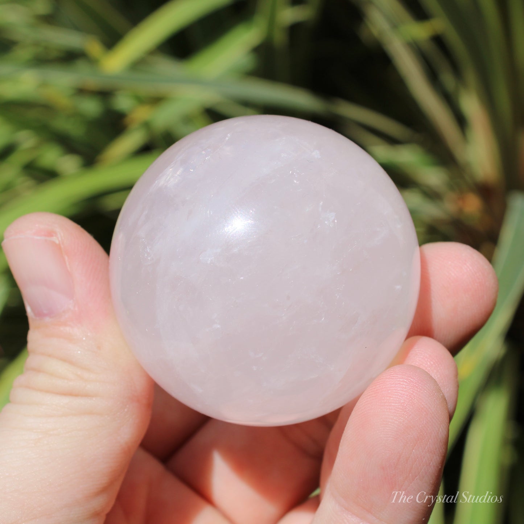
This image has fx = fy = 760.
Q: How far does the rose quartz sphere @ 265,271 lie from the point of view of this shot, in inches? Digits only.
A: 5.2
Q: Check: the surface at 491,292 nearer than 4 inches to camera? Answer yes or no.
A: no
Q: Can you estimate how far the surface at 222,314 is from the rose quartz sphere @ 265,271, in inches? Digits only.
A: 0.4
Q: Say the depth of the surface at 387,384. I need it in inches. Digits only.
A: 5.6
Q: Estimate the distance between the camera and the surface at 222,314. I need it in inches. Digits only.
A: 5.2
